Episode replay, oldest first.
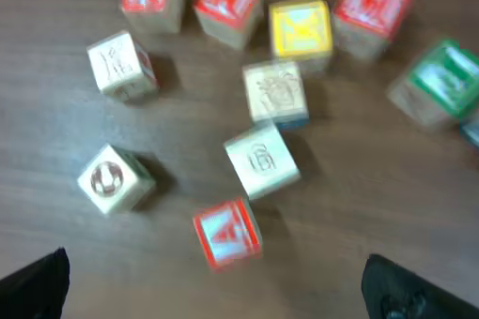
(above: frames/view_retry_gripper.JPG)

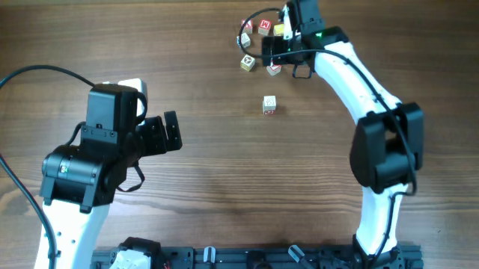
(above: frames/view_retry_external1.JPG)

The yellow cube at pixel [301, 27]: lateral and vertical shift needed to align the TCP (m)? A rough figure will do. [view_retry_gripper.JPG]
right 0.05 metres, up 0.07 metres
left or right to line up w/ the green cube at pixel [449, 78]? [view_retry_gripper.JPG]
right
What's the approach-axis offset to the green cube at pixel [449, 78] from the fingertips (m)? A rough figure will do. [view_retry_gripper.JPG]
0.09 metres
